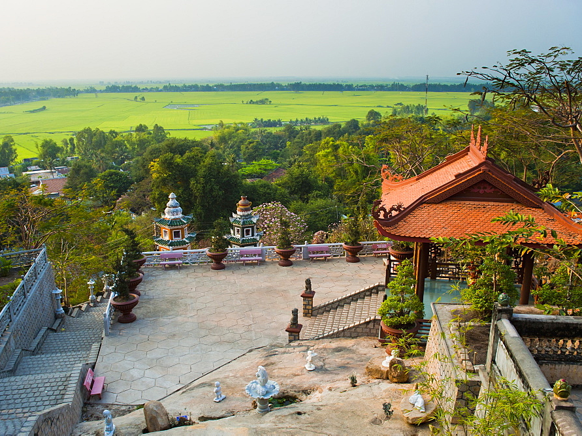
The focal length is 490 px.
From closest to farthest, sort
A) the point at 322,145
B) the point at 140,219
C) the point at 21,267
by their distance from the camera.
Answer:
the point at 21,267 → the point at 140,219 → the point at 322,145

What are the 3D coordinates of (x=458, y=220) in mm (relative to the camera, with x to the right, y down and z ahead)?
(3997, 54, 11662)

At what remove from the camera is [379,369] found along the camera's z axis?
32.0 feet

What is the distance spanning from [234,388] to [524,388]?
608 cm

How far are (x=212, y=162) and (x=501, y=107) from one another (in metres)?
29.9

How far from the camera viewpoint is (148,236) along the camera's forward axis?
142 feet

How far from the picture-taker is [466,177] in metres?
11.8

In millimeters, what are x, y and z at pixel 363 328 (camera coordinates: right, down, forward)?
(1904, 2906, 12850)

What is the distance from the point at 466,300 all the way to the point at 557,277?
2648 mm

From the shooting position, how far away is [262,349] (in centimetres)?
1219

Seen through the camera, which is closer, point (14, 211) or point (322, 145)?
point (14, 211)

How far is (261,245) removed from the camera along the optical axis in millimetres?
25792

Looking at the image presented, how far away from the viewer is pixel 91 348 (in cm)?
1212

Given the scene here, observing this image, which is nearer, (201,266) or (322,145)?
(201,266)

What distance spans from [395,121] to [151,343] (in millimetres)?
19842

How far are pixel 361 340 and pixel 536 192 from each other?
18.6 ft

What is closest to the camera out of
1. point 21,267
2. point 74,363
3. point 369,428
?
point 369,428

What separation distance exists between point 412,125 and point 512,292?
18974 millimetres

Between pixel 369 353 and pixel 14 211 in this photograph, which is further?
pixel 14 211

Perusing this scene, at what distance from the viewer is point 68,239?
17.5 metres

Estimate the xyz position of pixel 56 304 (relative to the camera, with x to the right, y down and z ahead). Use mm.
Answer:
(-7195, 2655, 14992)

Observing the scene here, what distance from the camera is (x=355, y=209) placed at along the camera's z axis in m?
27.9

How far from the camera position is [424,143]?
991 inches
